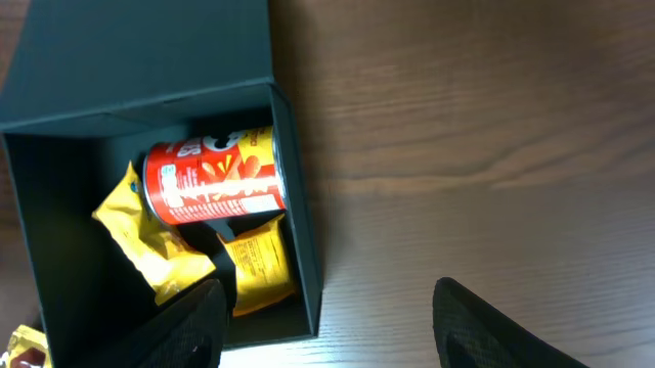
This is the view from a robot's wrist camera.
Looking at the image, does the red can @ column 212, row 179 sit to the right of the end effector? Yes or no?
No.
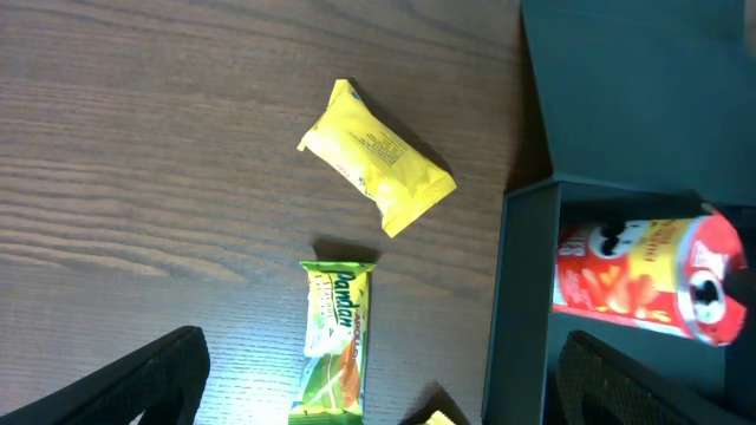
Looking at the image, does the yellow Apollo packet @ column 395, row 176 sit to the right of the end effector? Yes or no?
Yes.
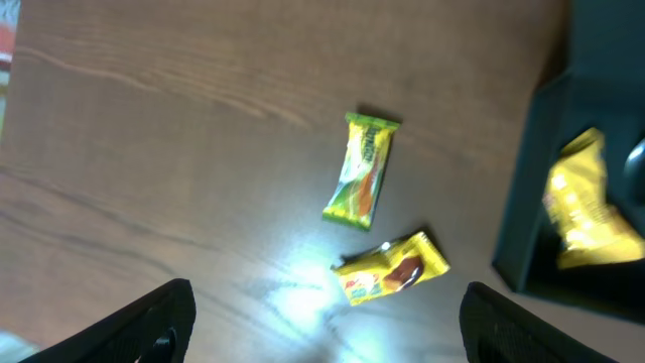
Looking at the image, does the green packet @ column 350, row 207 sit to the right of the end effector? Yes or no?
Yes.
